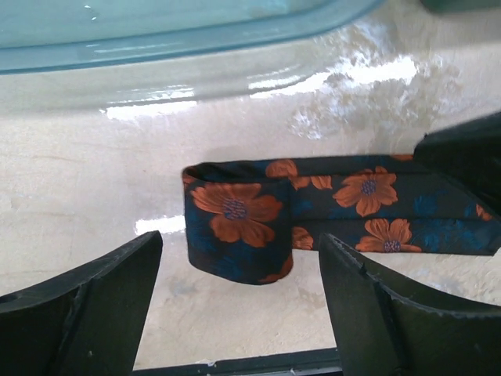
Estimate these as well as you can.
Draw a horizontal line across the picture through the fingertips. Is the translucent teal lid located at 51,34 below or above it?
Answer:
Above.
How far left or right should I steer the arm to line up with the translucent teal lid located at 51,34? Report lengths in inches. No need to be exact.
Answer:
Left: 5 in.
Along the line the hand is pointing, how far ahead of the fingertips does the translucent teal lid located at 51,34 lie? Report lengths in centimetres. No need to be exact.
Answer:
14 cm.
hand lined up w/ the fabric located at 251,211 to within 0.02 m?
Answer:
Yes.
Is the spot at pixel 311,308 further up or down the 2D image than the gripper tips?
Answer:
Down.
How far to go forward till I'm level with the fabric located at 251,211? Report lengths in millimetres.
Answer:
24 mm.
